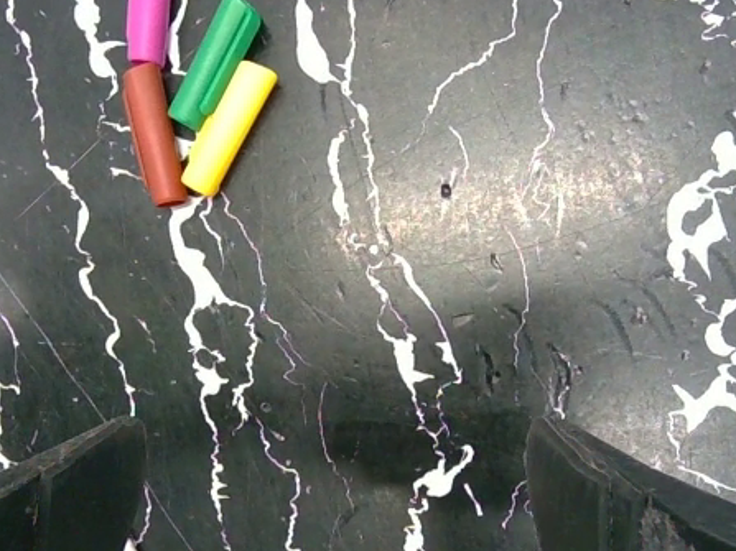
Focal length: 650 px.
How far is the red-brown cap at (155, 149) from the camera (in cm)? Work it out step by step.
Actual span ≈ 4.2 cm
Edges: (137, 66), (167, 204)
Span in pixels = √((167 − 137)² + (204 − 66)²) = 141 px
Depth = focal length × actual span ÷ span in pixels = 650 × 4.2 ÷ 141 = 19.4 cm
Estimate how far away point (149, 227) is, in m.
0.21
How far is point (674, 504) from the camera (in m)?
0.09
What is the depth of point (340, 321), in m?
0.20
